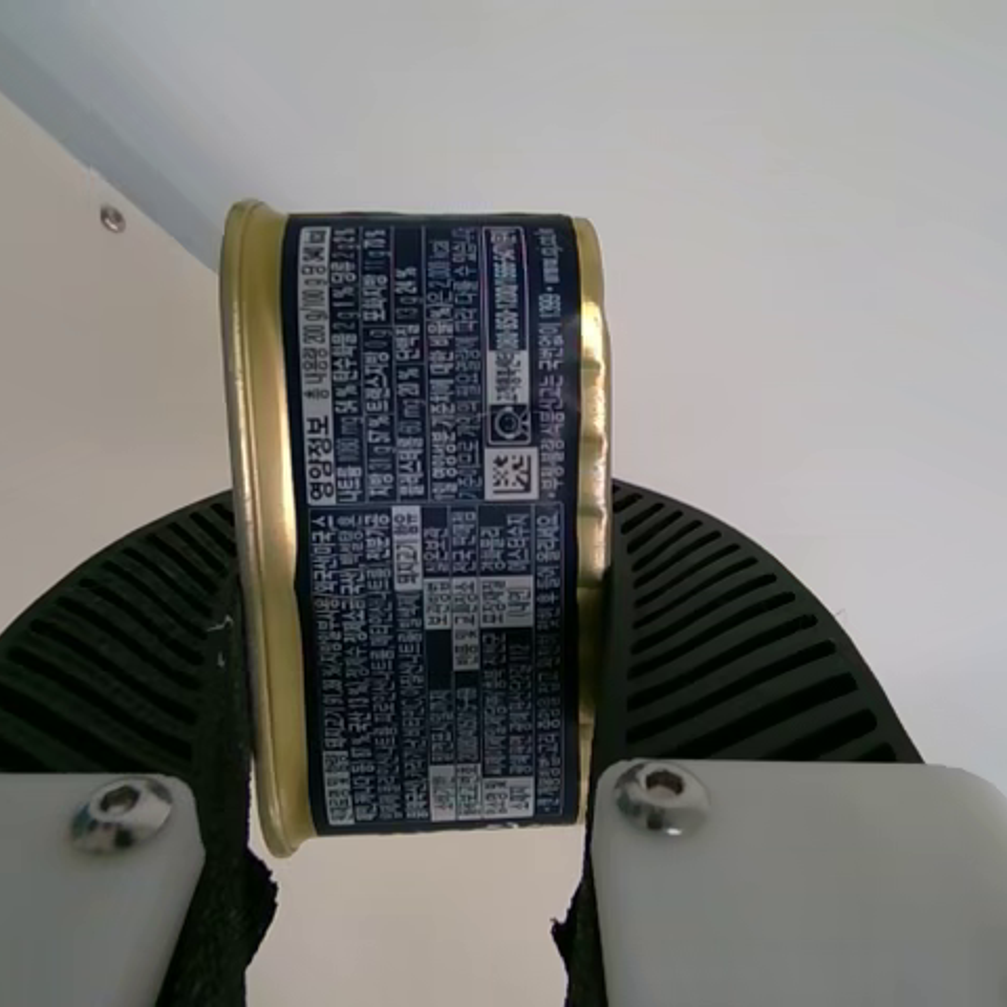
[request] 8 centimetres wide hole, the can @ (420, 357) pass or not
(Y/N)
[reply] Y
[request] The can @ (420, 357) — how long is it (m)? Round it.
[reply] About 0.08 metres
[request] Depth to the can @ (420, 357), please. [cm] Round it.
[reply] About 10 centimetres
